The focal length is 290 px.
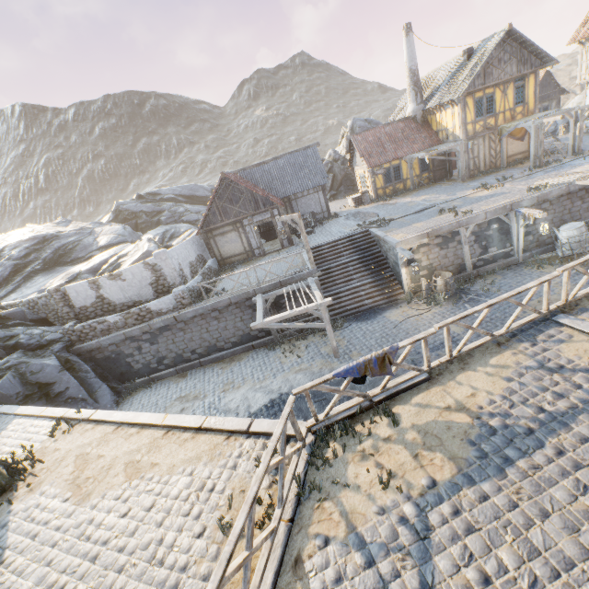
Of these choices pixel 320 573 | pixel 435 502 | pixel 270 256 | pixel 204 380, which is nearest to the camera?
pixel 320 573

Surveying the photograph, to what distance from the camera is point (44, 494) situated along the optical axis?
7246mm

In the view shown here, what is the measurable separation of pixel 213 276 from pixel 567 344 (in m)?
17.9

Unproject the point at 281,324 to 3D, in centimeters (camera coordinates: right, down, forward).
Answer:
(-58, 131, 1286)

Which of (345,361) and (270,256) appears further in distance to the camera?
(270,256)

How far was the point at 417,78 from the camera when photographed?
80.6ft

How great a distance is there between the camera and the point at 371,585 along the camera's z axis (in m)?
4.02

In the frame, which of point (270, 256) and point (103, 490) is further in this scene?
point (270, 256)

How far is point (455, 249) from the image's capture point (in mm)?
16172

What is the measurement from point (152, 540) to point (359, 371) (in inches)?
198

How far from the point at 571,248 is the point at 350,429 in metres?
15.6

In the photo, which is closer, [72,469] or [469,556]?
[469,556]

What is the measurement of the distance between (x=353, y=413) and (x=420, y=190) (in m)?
23.5

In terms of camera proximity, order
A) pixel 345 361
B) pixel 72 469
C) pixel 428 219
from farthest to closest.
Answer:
pixel 428 219 → pixel 345 361 → pixel 72 469

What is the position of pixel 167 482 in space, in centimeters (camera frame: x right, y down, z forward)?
(-278, 414, 648)

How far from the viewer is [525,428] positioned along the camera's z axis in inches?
207

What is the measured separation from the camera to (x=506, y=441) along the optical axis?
5.16 metres

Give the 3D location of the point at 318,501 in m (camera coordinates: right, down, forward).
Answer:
(0.43, 3.62, 5.16)

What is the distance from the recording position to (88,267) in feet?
70.8

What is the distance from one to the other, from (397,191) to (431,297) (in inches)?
569

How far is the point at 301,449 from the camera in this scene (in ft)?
19.5

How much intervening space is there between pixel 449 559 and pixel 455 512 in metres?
0.63

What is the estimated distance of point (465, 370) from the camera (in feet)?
22.3
